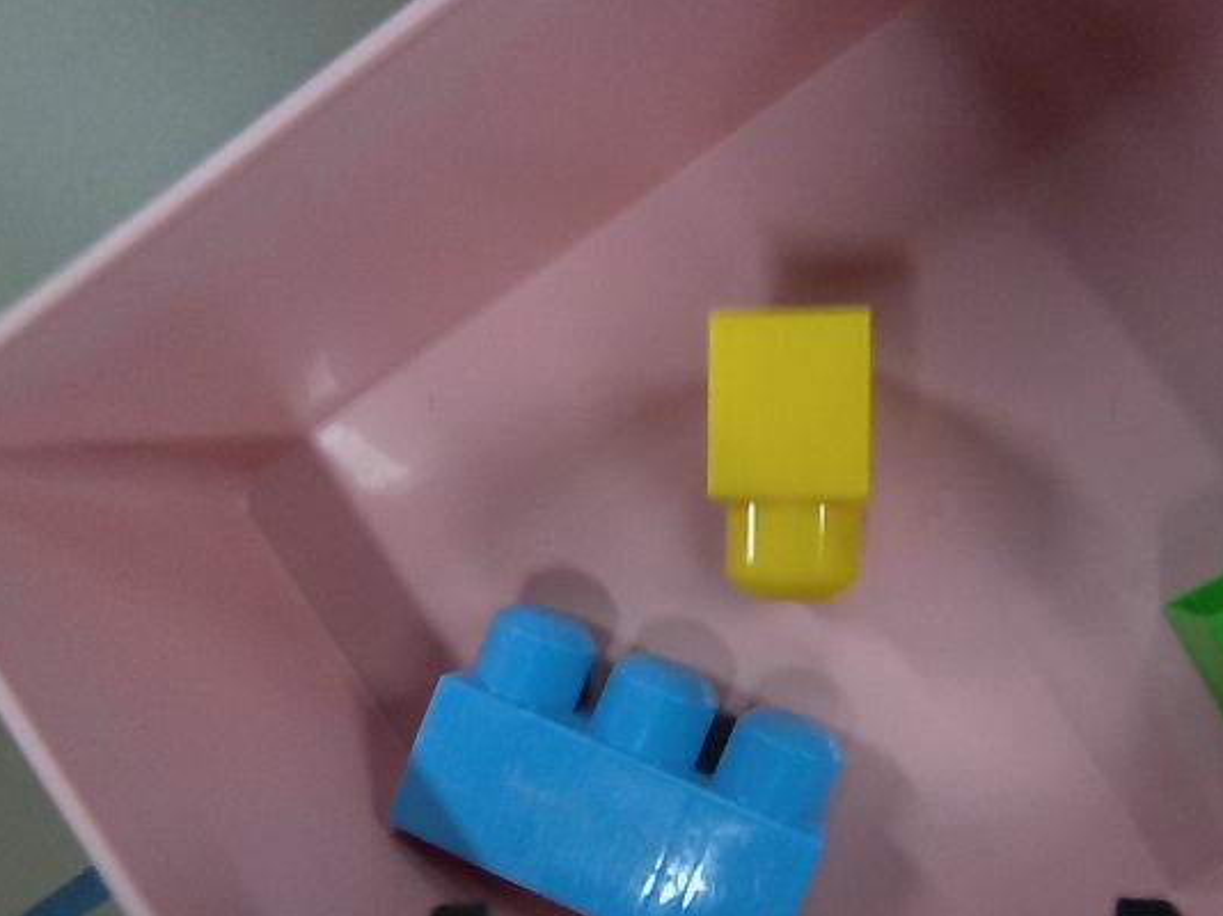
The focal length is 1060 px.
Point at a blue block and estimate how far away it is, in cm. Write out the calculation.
Location: (589, 807)
Edge pixels: (431, 704), (812, 867)
Size in the image = √((812 - 431)² + (867 - 704)²) = 414 px
Actual size ≈ 9.5 cm
Distance = focal length · actual size / size in the image = 1060 · 9.5 / 414 = 24.3 cm
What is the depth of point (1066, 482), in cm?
26.2
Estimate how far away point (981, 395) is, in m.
0.26
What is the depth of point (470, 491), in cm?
28.0
